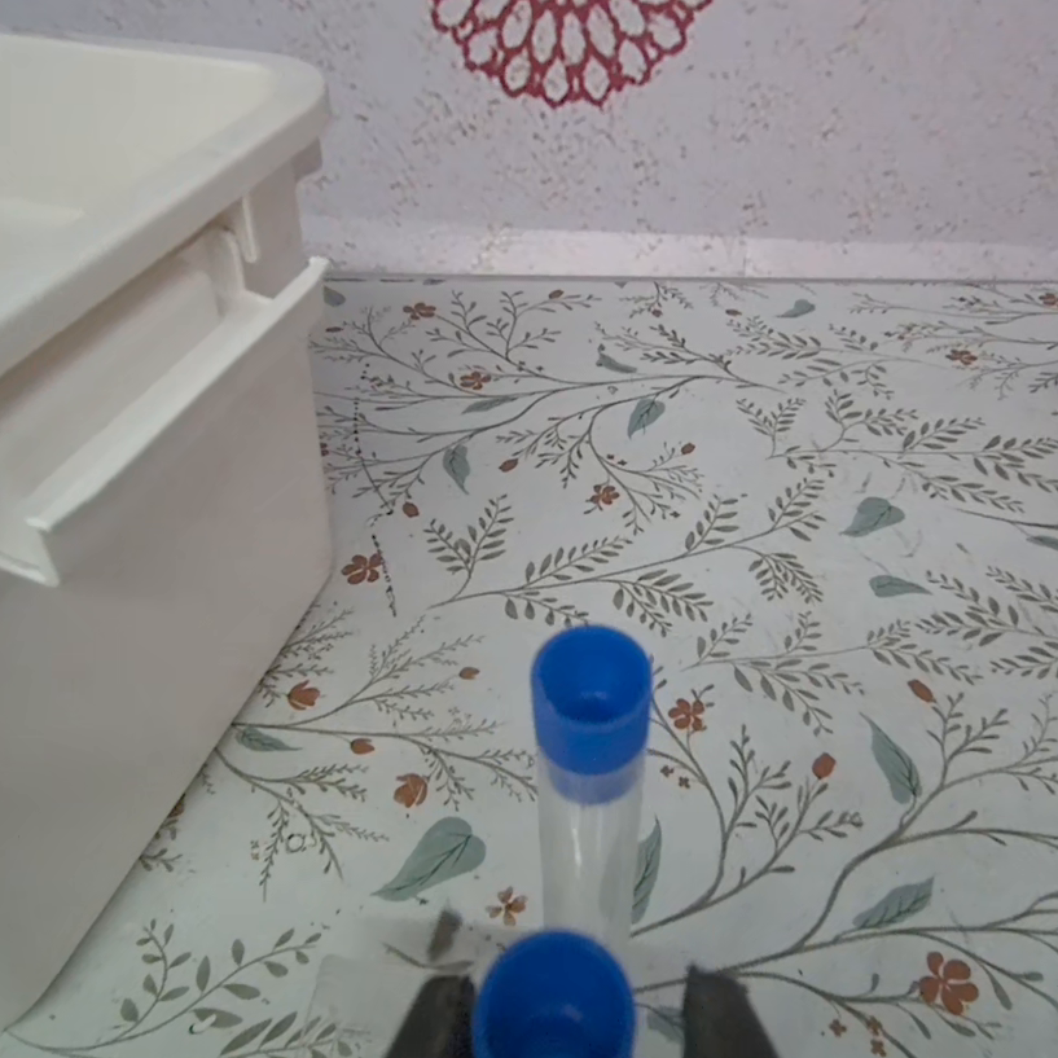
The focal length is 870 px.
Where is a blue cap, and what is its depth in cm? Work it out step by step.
Location: (553, 1043)
Edge pixels: (473, 1039), (635, 1039)
Size in pixels = 635 − 473 = 162 px
Physical size ≈ 1.5 cm
Distance from the camera = focal length × physical size ÷ size in pixels = 870 × 1.5 ÷ 162 = 8.1 cm
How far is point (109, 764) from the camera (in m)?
0.232
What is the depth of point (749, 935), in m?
0.250
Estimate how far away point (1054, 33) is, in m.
0.485
